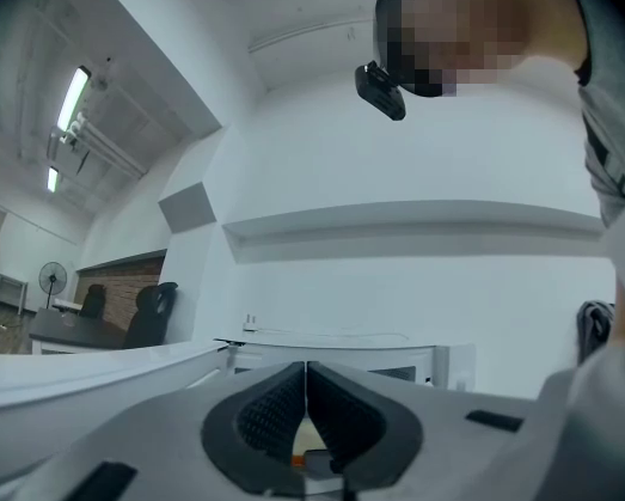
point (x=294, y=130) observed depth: 98.7 centimeters.
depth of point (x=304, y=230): 85.2 centimeters.
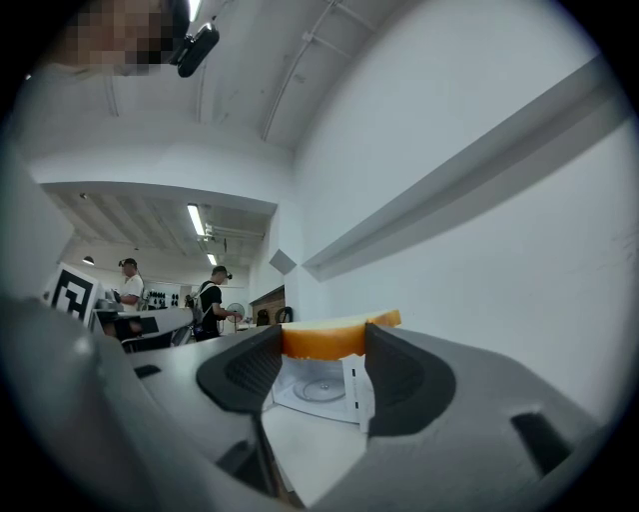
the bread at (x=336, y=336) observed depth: 8.9 centimeters.
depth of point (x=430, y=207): 52.7 centimeters.
